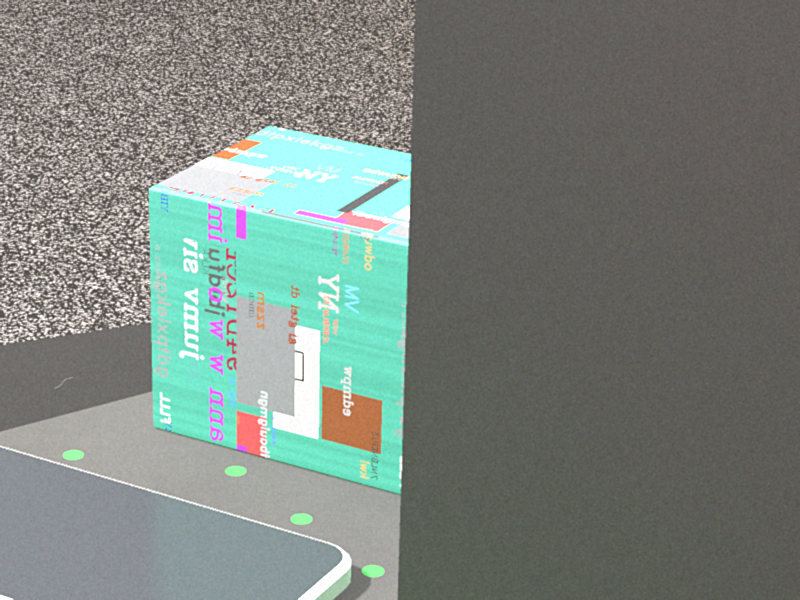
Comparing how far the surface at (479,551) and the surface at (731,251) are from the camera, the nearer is the surface at (731,251).
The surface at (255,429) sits 637 mm from the camera.
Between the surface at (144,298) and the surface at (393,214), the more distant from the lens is the surface at (144,298).
